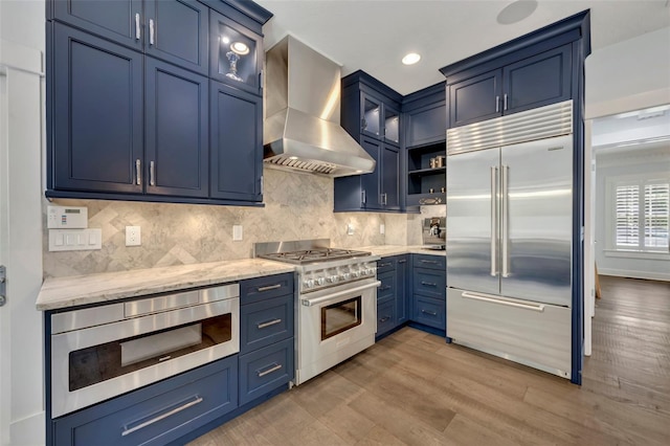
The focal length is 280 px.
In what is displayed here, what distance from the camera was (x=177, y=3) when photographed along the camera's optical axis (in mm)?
1821

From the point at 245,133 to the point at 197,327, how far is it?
1.43 metres

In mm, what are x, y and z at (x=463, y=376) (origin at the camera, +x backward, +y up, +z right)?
(-2375, -1313, 1098)

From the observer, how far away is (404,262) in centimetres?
332

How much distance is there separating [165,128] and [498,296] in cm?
308

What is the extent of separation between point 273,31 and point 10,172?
205 centimetres

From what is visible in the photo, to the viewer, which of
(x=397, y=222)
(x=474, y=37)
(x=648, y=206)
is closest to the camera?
(x=474, y=37)

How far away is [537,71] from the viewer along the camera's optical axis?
2430 millimetres

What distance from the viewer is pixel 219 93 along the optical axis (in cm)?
204

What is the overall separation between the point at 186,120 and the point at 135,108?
29cm

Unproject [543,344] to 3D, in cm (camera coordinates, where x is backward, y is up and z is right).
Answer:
(-240, -105, 180)

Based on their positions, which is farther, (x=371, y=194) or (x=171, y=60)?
(x=371, y=194)

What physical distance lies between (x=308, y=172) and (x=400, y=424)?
2.33 meters

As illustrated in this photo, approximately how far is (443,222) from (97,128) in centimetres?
347

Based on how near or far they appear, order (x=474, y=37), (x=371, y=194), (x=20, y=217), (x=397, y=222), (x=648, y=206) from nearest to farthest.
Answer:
(x=20, y=217)
(x=474, y=37)
(x=371, y=194)
(x=397, y=222)
(x=648, y=206)

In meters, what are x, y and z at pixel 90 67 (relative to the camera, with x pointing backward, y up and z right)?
(-1.52, 0.85, -1.34)

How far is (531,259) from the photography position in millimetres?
2449

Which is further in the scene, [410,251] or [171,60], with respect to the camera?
[410,251]

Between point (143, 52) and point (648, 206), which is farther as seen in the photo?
point (648, 206)

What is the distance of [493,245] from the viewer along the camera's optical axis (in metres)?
2.62

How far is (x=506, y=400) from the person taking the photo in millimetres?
2051

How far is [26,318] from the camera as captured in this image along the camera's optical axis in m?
1.54

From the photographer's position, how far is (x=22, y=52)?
5.04 feet
